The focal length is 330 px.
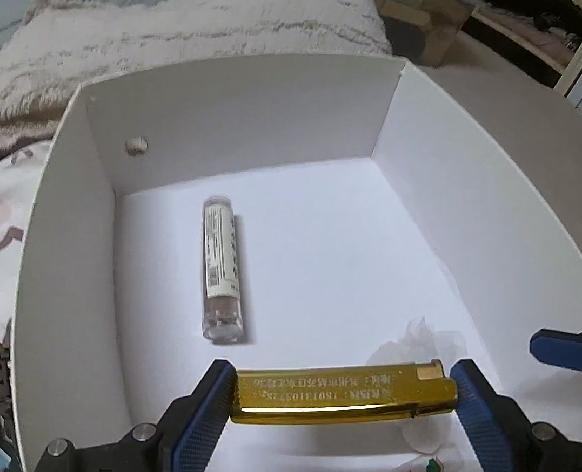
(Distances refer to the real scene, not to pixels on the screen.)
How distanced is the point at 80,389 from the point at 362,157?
308 mm

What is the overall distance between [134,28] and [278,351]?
0.407 metres

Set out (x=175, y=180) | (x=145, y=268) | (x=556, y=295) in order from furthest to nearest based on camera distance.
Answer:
(x=175, y=180), (x=145, y=268), (x=556, y=295)

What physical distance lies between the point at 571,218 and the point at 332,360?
1.384 feet

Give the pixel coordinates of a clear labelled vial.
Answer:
[220, 269]

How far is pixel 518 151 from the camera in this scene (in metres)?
0.434

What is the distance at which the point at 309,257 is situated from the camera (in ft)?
0.819

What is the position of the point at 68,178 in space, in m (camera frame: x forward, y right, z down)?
(0.160, -0.131, -0.037)

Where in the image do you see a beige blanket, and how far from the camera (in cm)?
(182,15), 32.7 cm

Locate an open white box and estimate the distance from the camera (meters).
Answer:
(236, 69), 0.221 meters

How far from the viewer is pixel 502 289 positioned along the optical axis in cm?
19.2

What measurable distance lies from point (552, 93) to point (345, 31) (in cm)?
79.6

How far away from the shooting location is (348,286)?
237 millimetres

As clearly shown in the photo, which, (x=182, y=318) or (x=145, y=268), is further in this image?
(x=145, y=268)

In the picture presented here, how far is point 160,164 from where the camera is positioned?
26.3cm

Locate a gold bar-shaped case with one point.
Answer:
(344, 396)

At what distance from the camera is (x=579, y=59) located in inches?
21.18

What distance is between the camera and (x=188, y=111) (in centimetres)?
23.6

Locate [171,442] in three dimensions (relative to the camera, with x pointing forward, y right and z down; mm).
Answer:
(67, -32, 49)

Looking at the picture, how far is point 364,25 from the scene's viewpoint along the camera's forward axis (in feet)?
0.971
